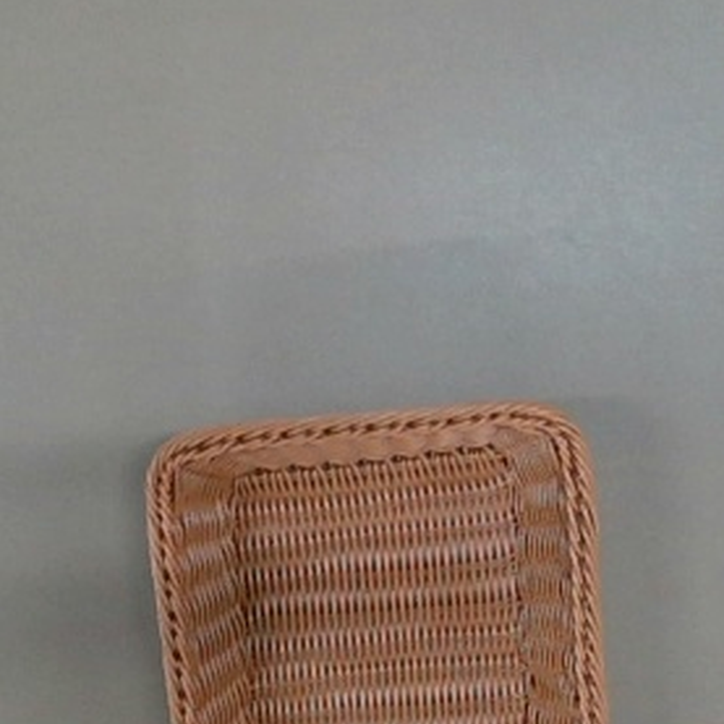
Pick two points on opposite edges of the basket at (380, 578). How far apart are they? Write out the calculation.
Real span ≈ 24.0 cm
Edge pixels: (174, 722), (601, 690)
Span in pixels = √((601 − 174)² + (722 − 690)²) = 428 px
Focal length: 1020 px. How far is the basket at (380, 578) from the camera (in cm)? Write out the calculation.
Depth = focal length × real span ÷ span in pixels = 1020 × 24.0 ÷ 428 = 57.2 cm
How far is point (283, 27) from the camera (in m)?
0.59
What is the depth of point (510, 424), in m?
0.55
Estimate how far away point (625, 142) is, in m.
0.58
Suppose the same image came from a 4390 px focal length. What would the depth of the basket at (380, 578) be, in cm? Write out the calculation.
Depth = focal length × real span ÷ span in pixels = 4390 × 24.0 ÷ 428 = 246.2 cm
